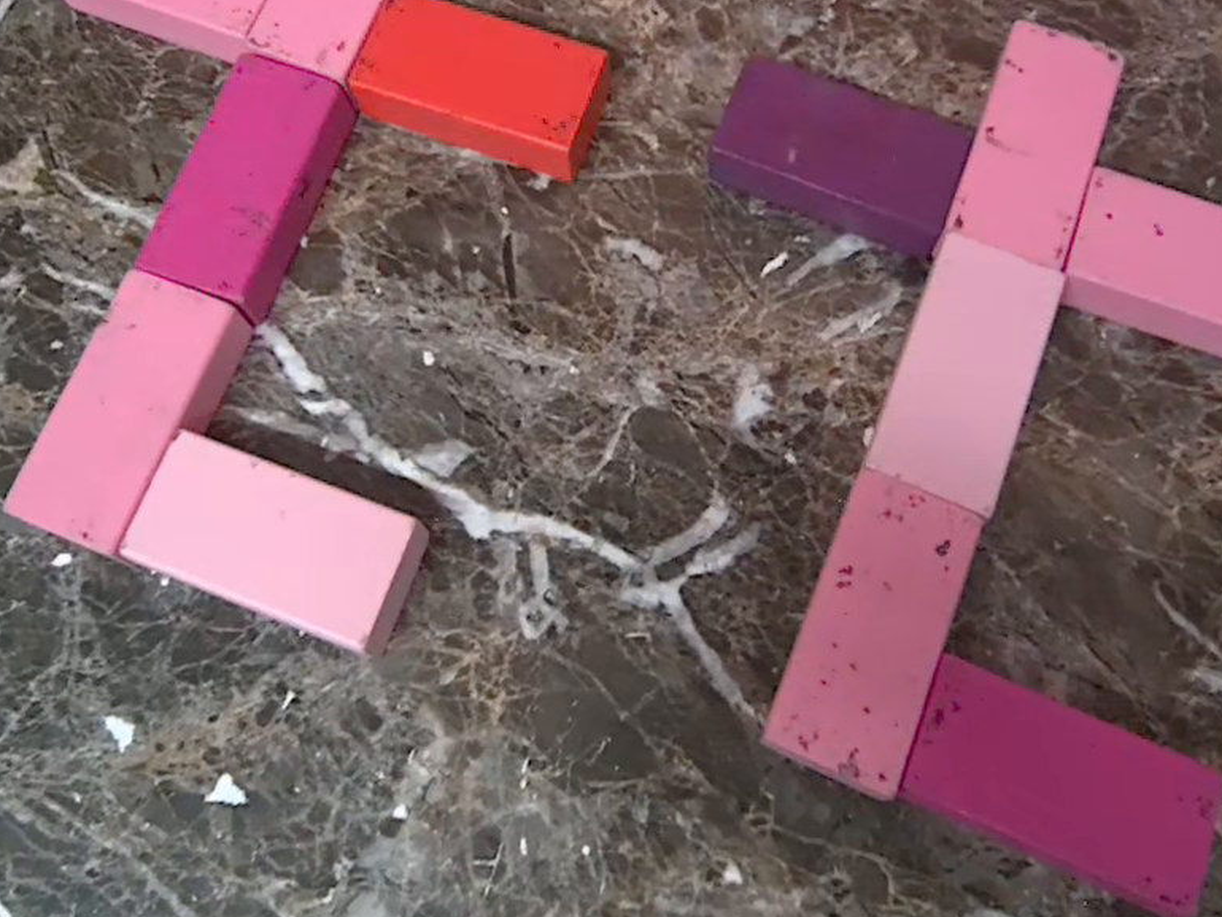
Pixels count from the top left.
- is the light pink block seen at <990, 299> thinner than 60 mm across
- yes
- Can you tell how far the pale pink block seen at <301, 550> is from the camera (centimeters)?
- around 23.7 cm
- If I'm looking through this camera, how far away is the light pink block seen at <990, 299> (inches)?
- around 9.9 in
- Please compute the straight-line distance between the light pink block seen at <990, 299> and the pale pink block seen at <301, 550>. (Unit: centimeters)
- around 16.7 cm
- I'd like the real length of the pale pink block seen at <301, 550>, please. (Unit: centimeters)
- around 6.4 cm
